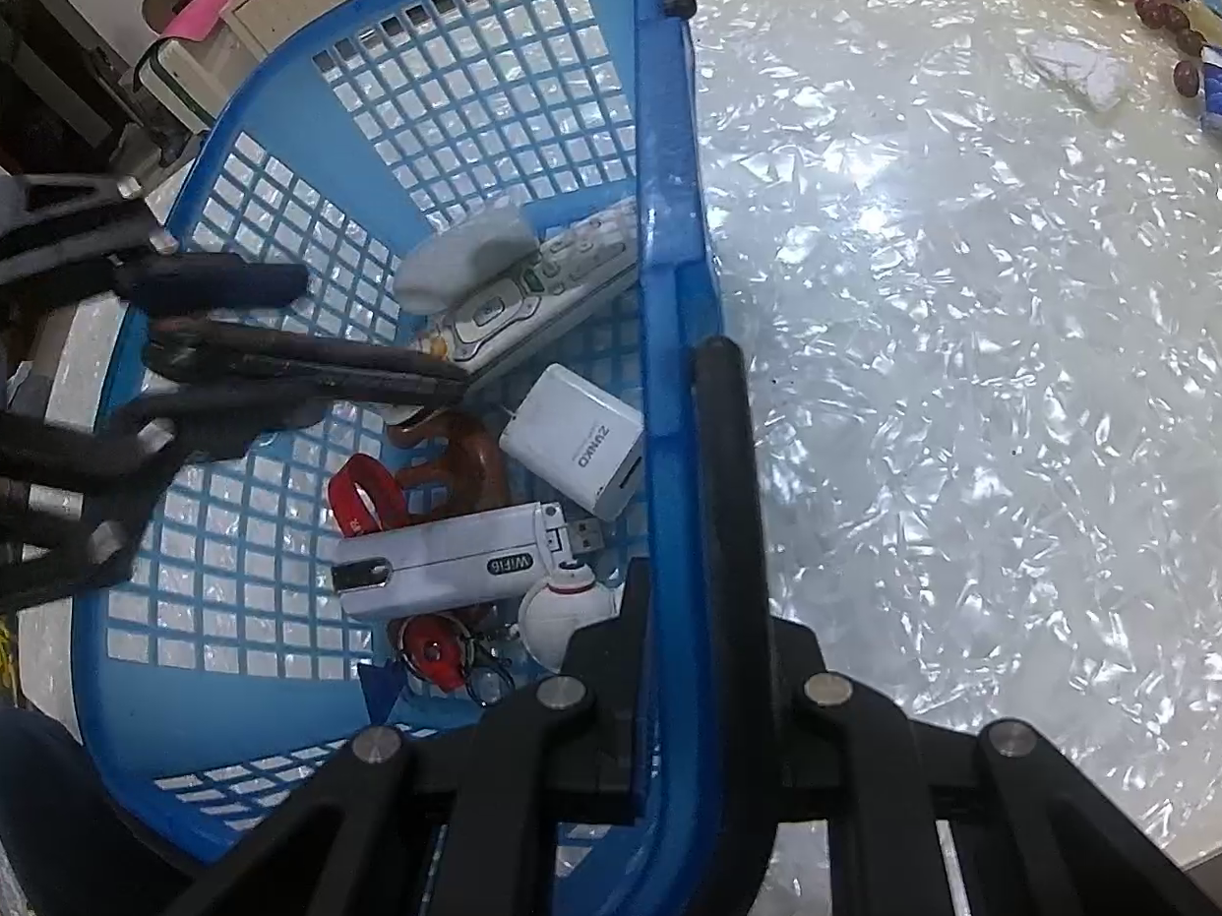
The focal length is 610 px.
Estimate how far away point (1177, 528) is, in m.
0.172
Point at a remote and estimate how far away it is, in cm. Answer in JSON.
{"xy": [527, 310], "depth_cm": 21.7}
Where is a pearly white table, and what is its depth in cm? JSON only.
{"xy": [1029, 389], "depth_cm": 20.3}
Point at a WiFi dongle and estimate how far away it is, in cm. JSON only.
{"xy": [458, 566], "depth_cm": 17.8}
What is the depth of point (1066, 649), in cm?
17.0
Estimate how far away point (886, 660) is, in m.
0.184
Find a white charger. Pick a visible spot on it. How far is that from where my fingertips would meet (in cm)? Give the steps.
Where the fingertips would meet: at (693, 588), depth ≈ 12.9 cm
White charger: at (577, 438), depth ≈ 19.5 cm
Ahead = object depth − fingertip depth = 19.5 − 12.9 = 6.6 cm
Right of the fingertips ≈ -3.7 cm
Down from the fingertips ≈ -3.1 cm
Straight-line distance = √(ahead² + right² + down²) = √(6.6² + (-3.7)² + (-3.1)²) = 8.2 cm
